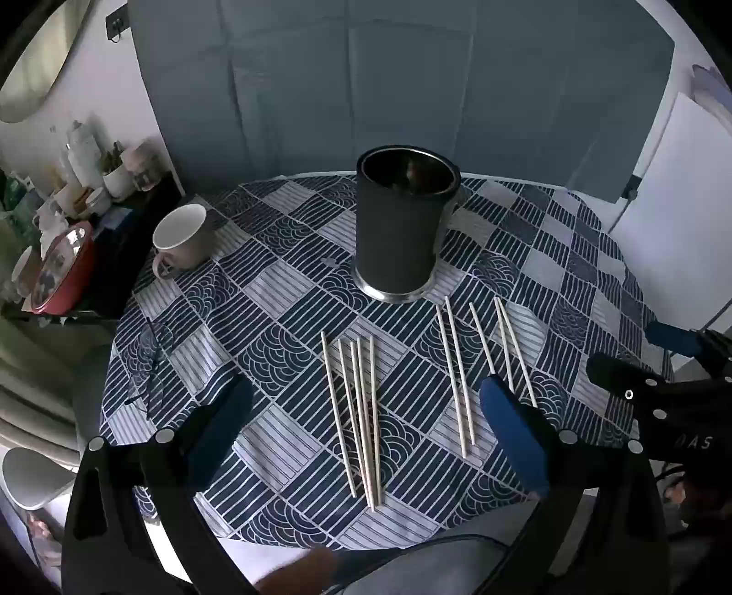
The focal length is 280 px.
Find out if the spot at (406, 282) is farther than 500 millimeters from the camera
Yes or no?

No.

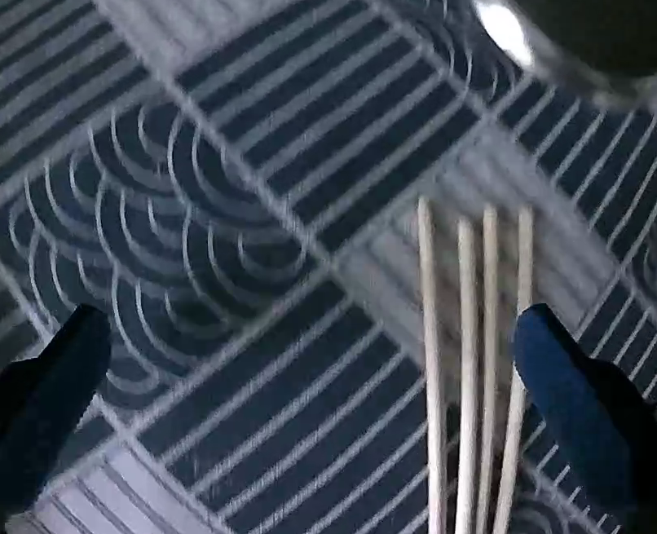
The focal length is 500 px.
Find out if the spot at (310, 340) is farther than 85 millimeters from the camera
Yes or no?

Yes.

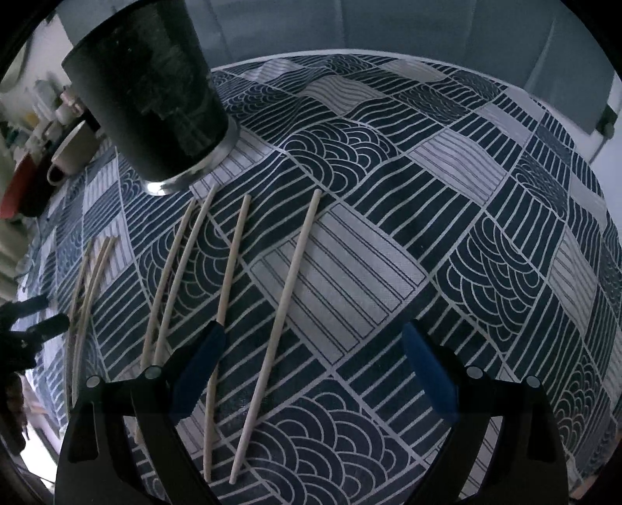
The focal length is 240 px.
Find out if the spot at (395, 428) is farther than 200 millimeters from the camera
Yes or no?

No.

